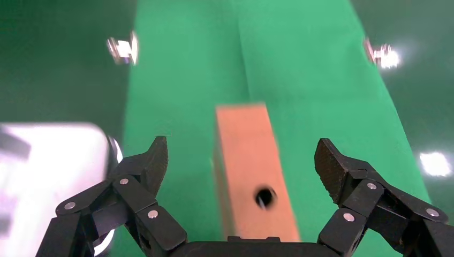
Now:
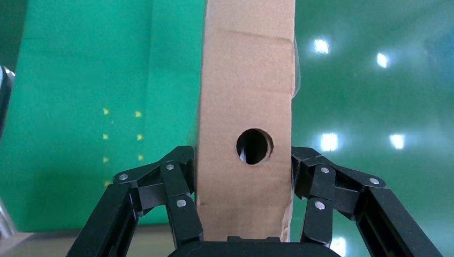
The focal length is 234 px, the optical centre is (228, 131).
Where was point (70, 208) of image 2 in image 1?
out of view
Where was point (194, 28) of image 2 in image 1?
[286, 55]
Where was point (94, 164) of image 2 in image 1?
[205, 231]
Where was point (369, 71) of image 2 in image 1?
out of view
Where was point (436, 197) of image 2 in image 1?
out of view
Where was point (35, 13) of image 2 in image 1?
[132, 76]
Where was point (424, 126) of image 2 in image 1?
out of view
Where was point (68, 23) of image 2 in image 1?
[162, 78]
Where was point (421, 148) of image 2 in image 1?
out of view
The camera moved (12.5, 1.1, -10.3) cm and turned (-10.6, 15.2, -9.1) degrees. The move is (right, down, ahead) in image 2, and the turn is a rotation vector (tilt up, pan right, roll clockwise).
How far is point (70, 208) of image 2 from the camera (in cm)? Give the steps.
Same point in image 1: out of view, so can't triangulate
Depth ≈ 49.0 cm
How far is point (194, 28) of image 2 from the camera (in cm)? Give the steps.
Same point in image 1: (286, 55)
Lens distortion: small
Without the rotation = (286, 55) rotated by (10.6, -15.2, 9.1) degrees = (240, 13)
Disparity in x = 240 - 194 = 46 px
Pixels from centre = 240 - 228 = 12 px
Depth = (focal length * move right - pixels from centre * move ahead) / disparity = (234 * 12.5 - 12 * (-10.3)) / 46 = (2925 - (-123.6)) / 46 = 3048.6 / 46 = 66.3 cm
